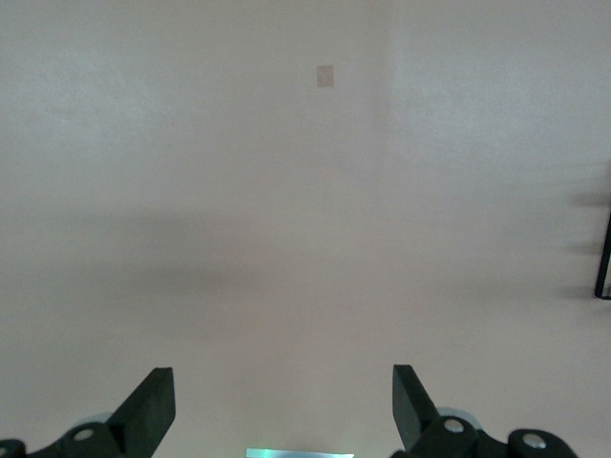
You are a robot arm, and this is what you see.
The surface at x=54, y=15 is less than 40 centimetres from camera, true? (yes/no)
no
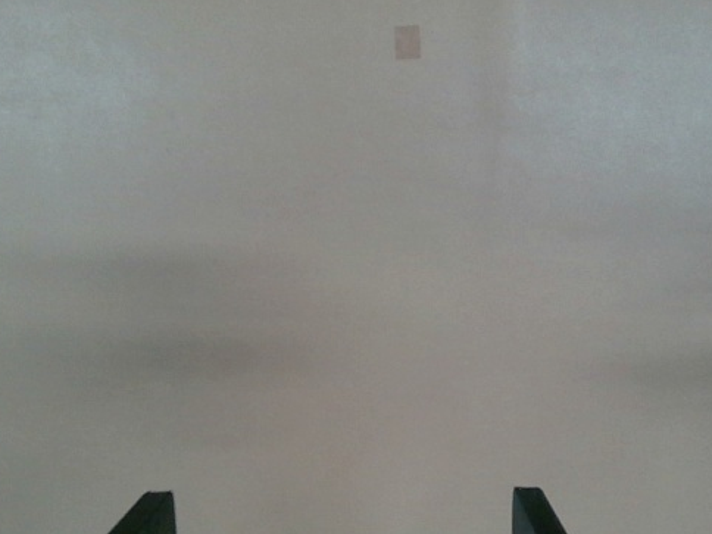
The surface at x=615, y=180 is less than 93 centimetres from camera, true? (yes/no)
yes
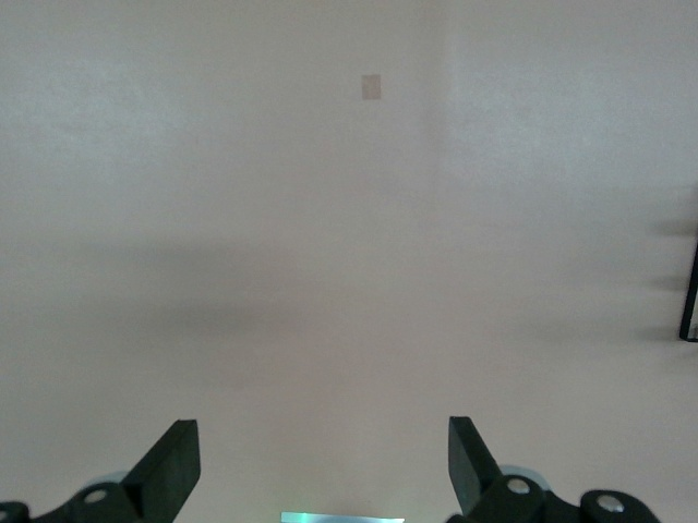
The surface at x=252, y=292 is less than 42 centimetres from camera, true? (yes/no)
no
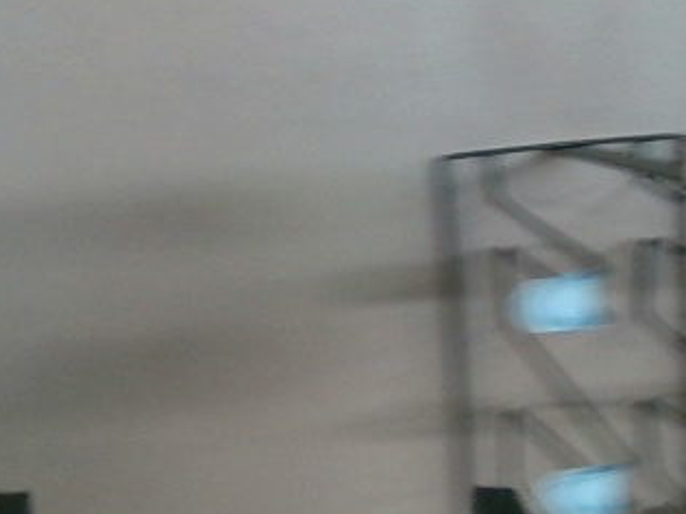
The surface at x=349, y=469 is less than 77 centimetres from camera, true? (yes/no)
yes
